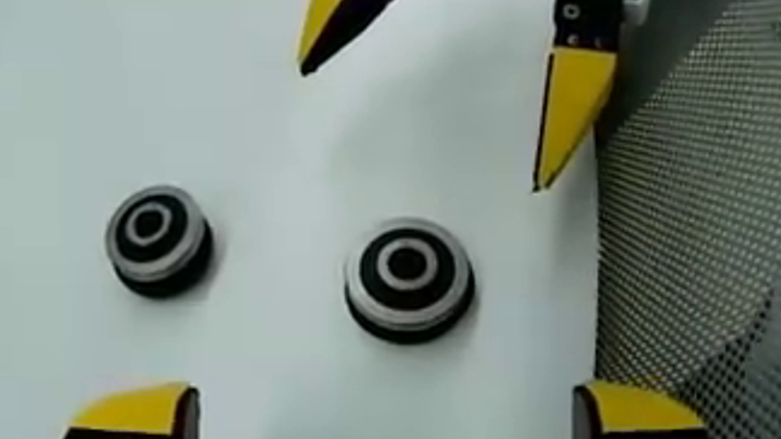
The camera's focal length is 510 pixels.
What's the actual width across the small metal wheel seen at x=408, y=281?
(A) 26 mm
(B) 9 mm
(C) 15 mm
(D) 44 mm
D
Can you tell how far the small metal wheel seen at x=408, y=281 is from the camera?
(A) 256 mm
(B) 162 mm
B
